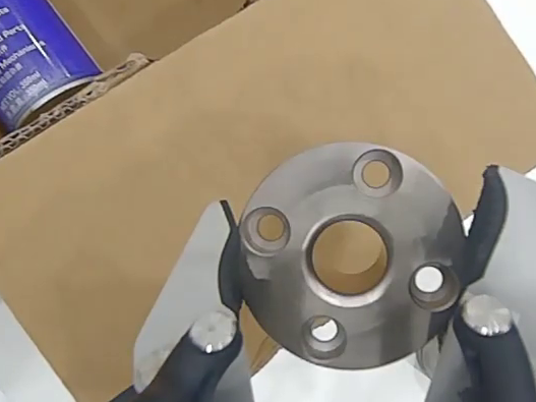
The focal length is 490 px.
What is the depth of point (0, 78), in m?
0.256
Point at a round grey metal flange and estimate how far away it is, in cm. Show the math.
Pixel: (335, 326)
Endpoints: (351, 142), (351, 368)
Size in the image = 368 - 142 = 226 px
Actual size ≈ 5.6 cm
Distance = focal length · actual size / size in the image = 490 · 5.6 / 226 = 12.1 cm
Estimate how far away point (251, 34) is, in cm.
18.8
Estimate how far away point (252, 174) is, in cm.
18.7
